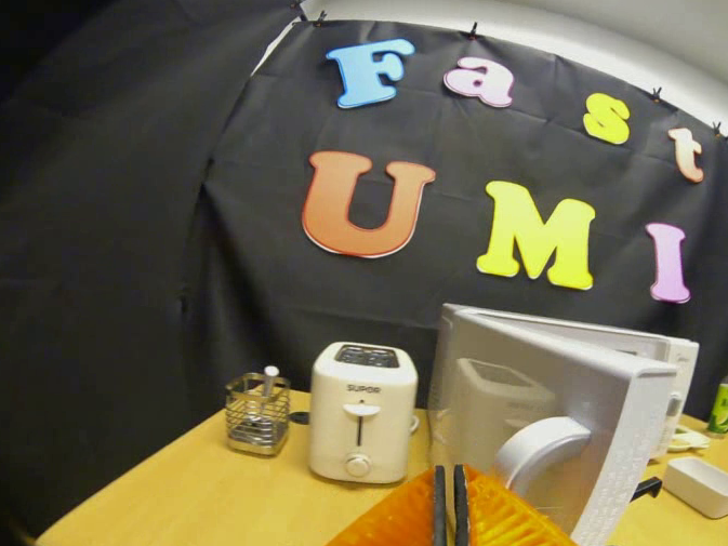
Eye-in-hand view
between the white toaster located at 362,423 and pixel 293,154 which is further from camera pixel 293,154
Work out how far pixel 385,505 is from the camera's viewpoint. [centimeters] 9.9
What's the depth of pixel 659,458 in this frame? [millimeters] 365
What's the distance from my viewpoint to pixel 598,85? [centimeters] 91.4
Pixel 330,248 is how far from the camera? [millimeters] 853
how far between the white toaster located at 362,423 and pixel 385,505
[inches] 10.9
